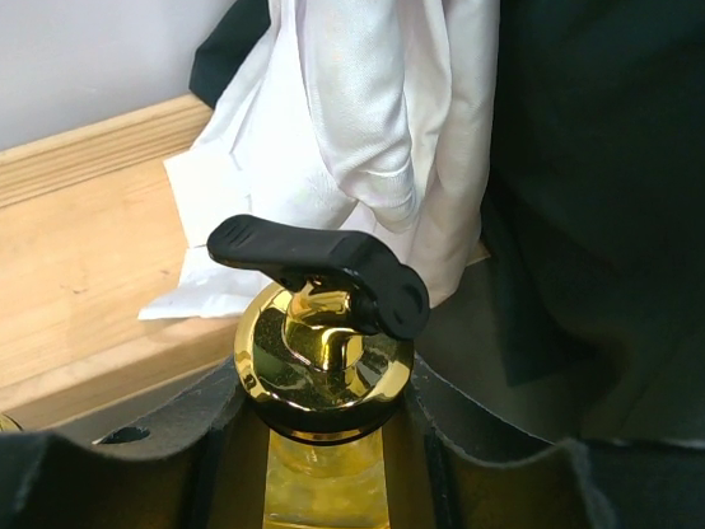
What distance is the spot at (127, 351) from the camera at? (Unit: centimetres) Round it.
Roughly 33 centimetres.
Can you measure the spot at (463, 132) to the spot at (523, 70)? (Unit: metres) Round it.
Roughly 0.03 metres in a straight line.
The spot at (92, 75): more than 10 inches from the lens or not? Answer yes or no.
yes
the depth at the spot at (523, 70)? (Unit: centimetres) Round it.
17 centimetres from the camera.
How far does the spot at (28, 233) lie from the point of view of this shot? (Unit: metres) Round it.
Looks like 0.43 metres.
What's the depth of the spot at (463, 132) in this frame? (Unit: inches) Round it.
Roughly 7 inches from the viewpoint.
